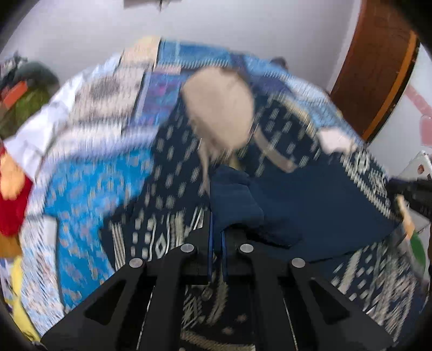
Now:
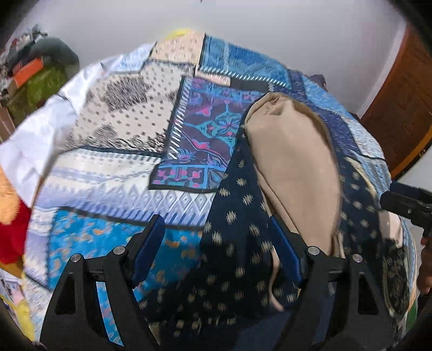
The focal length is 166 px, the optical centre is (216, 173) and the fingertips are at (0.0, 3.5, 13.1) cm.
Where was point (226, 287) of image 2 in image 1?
[170, 182]
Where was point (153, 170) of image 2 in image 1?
[124, 126]
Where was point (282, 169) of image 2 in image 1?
[205, 106]
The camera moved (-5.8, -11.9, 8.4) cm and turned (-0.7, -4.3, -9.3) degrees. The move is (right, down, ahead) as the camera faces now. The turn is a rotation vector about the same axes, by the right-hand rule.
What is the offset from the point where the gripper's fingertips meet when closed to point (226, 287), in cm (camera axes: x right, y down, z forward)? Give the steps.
In image 1: (170, 182)
Lens distortion: too large to triangulate
Depth ≈ 14.4 cm
Right of the camera ≈ 1.1 cm
Down from the camera ≈ 11.9 cm
Offset = (right, down, depth) − fingertips = (1.1, 11.9, 14.4) − (0.0, 3.5, 13.1) = (1.1, 8.4, 1.3) cm
Between the fingers? no
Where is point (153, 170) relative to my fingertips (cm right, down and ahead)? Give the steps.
In image 1: (124, 126)
Lens distortion: too large to triangulate
Depth ≈ 21.2 cm
Right of the camera ≈ -8.5 cm
Down from the camera ≈ -0.5 cm
Offset = (right, down, depth) − fingertips = (-8.5, -0.5, 21.2) − (0.0, 3.5, 13.1) = (-8.5, -4.0, 8.1) cm
Between the fingers? no
